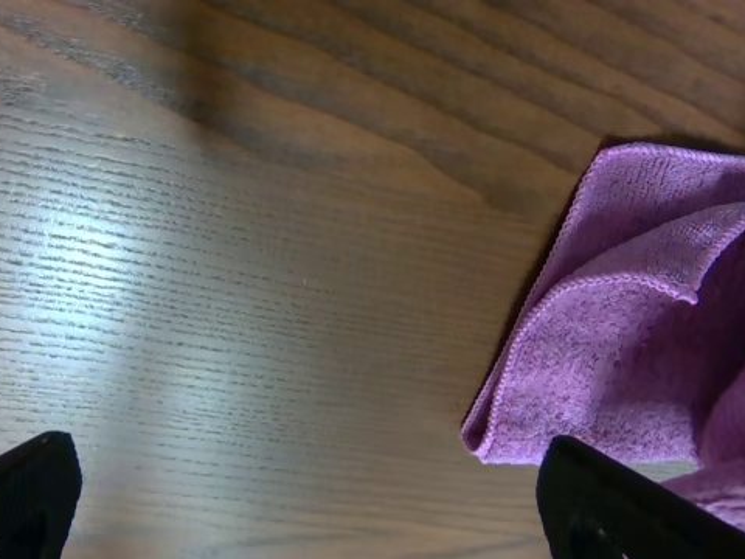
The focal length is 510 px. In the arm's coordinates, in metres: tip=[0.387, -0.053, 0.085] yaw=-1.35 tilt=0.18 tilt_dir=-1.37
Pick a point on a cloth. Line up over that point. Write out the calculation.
Cloth: at (646, 365)
Where the gripper would land: (253, 258)
Gap right in the image ≈ 0.169 m
Gap up in the image ≈ -0.056 m
Image right, in the arm's axes = (cos(yaw), sin(yaw)) = (cos(-1.35), sin(-1.35)) = (0.219, -0.976)
Image up, in the arm's axes = (-sin(yaw), cos(yaw)) = (0.976, 0.219)
Move = gap right · image right + gap up · image up = 0.169 · (0.219, -0.976) + (-0.056) · (0.976, 0.219) = (-0.018, -0.177) m
Target = tip + move = (0.387, -0.053) + (-0.018, -0.177) = (0.369, -0.230) m
Distance to move = √((-0.018)² + (-0.177)²) = 0.178 m
Lined up to begin with (within 0.02 m)? 0.178 ≥ 0.02, so no
